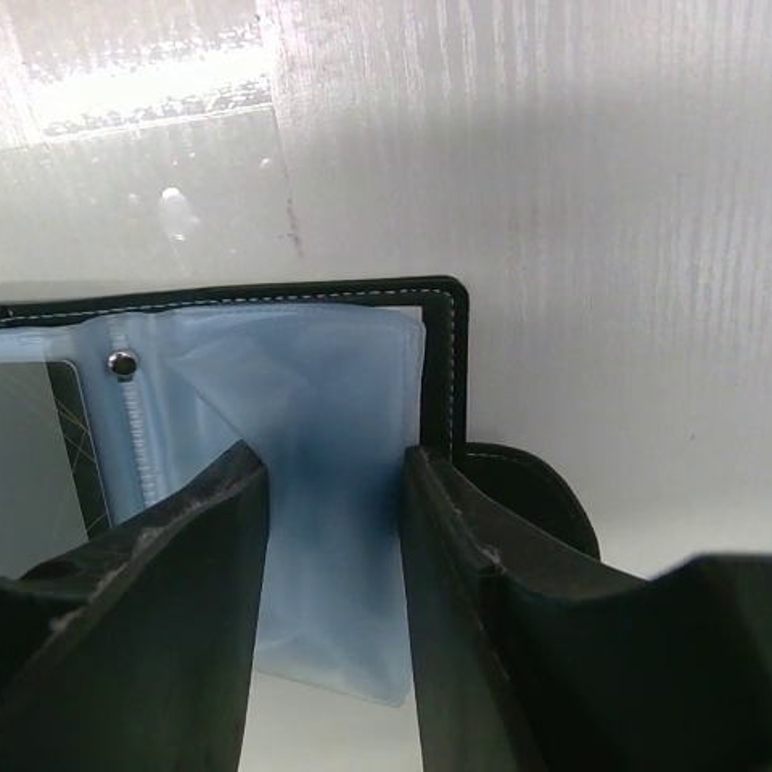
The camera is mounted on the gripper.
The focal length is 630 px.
Operator: If this photo were cropped to just its left half, would most of the black bifold card holder at (111,505) survive the crop?
[a] yes
[b] no
Robot: [a] yes
Operator: If air were blown at the black bifold card holder at (111,505) from the outside inward toward the photo's middle, which way would the black bifold card holder at (111,505) be pushed, left or right?
[a] right
[b] left
Robot: [a] right
